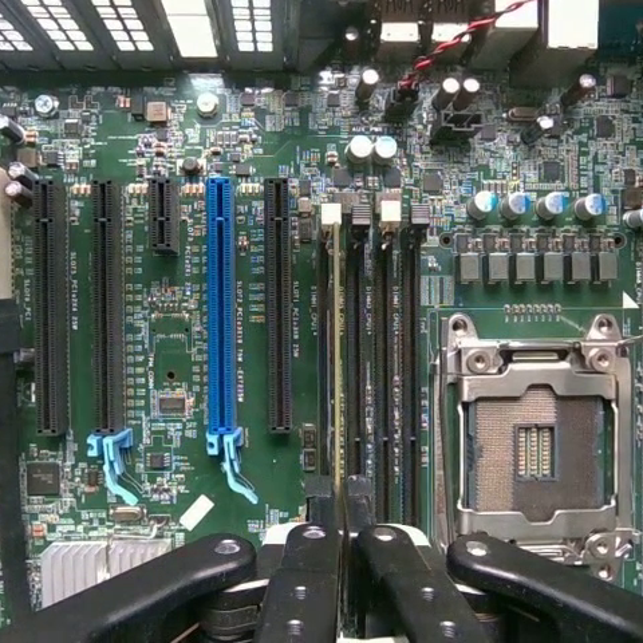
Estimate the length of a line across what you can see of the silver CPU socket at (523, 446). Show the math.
Actual size ≈ 7.2 cm
Edge pixels: (447, 450), (633, 442)
Size in the image = √((633 - 447)² + (450 - 442)²) = 186 px
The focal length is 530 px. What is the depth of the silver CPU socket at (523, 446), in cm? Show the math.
Distance from the camera = focal length × actual size / size in the image = 530 × 7.2 / 186 = 20.5 cm
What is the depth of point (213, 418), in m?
0.187
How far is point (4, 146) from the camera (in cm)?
19.1
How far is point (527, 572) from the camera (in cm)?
9.2
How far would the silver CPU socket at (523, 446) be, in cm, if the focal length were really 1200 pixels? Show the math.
Distance from the camera = focal length × actual size / size in the image = 1200 × 7.2 / 186 = 46.5 cm
